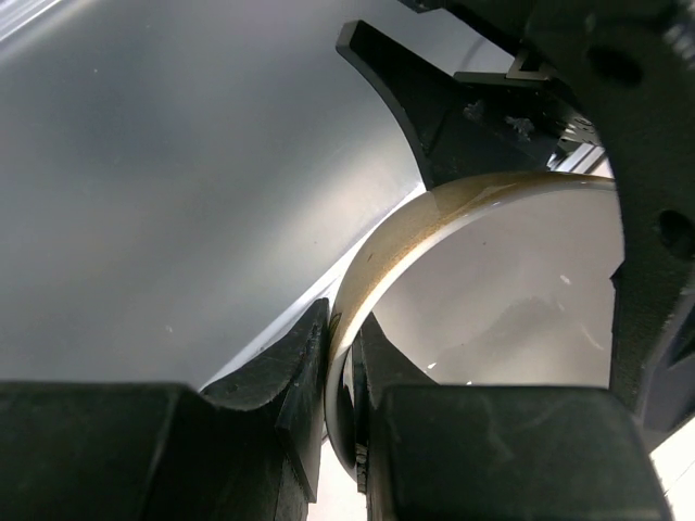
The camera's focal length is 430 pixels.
Camera-wise, pixel (455, 174) or pixel (134, 339), which is closer?
Answer:
pixel (455, 174)
Where along the depth axis is pixel (331, 75), counting from the camera in m?
Answer:
0.432 metres
How much distance separates the camera from pixel (654, 85) in m?
Answer:
0.055 metres
I'm checking: pixel (311, 38) further than 1 metre from the camera?
Answer:
no
Kindly provide the distance between pixel (654, 85) and pixel (670, 144). Report lengths in m.
Answer:
0.010 metres
